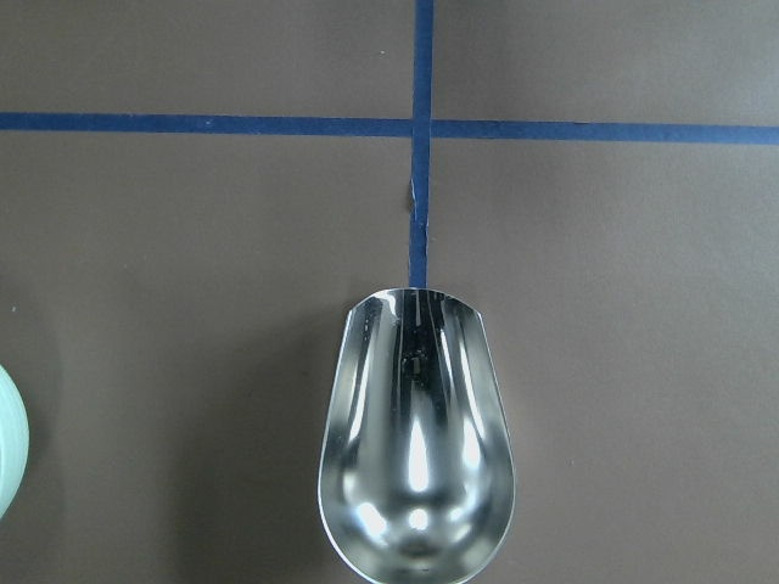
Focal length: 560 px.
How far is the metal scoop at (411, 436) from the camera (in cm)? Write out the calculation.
True size ≈ 9.4 cm
Edge pixels: (325, 436), (508, 436)
Apparent size = 508 − 325 = 183 px
Depth = focal length × true size ÷ apparent size = 560 × 9.4 ÷ 183 = 28.8 cm
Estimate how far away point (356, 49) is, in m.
0.31
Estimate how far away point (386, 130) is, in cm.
31.5
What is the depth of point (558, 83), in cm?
31.5
